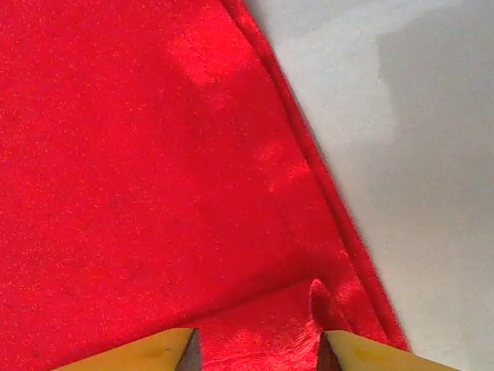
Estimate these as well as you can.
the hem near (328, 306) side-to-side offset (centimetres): right by 2
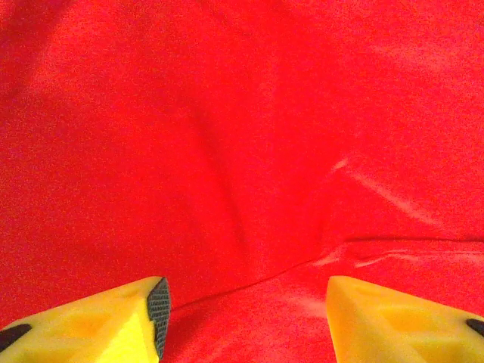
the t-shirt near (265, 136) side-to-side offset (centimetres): right by 1
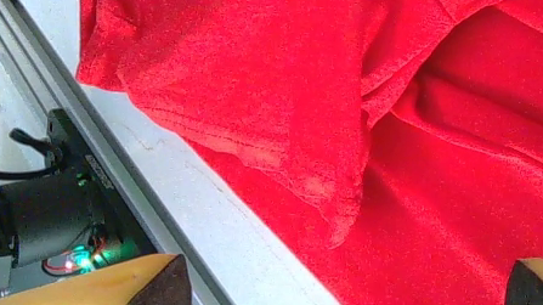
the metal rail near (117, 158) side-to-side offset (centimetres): left by 18
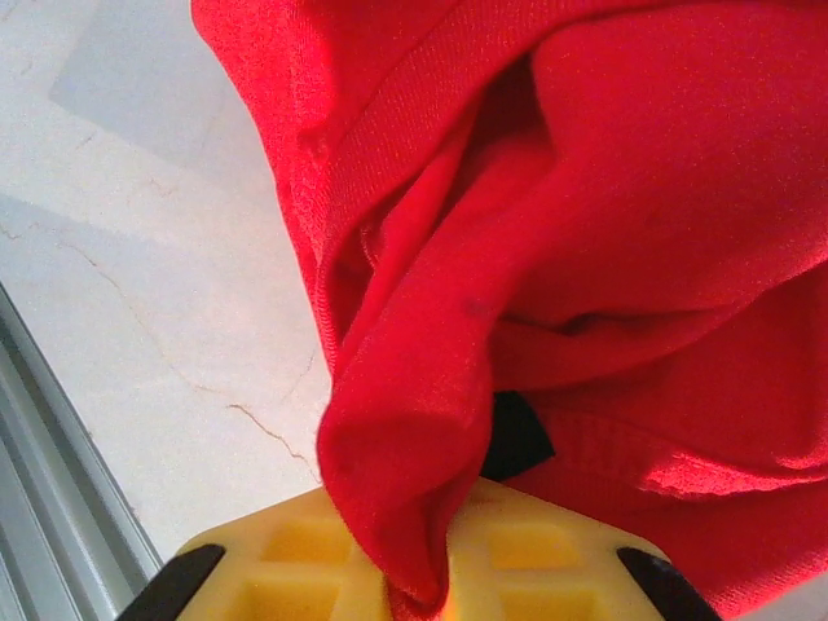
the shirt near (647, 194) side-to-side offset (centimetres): right by 4
